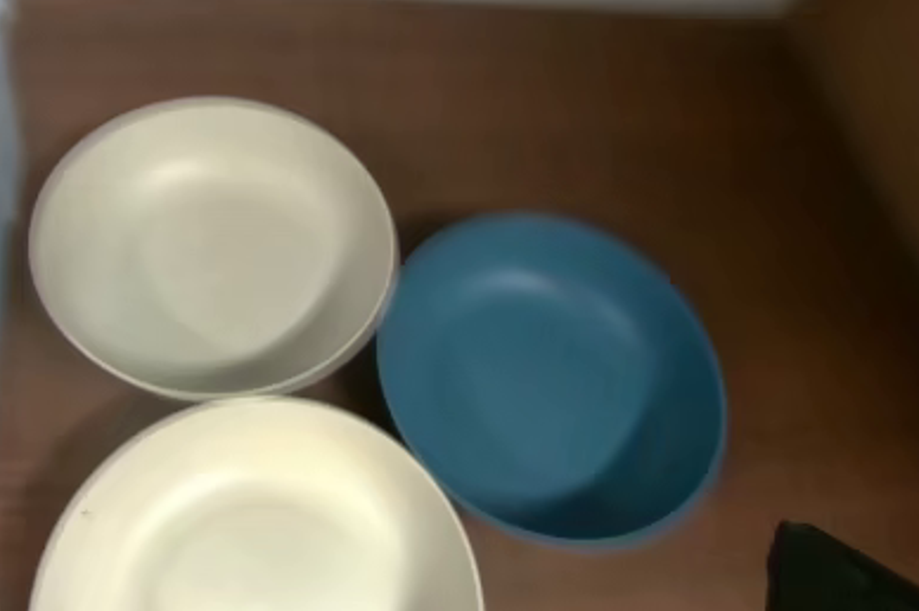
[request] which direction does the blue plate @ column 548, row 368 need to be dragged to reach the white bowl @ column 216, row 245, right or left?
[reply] Left.
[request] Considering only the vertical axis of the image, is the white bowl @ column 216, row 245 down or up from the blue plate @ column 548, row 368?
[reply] Up.
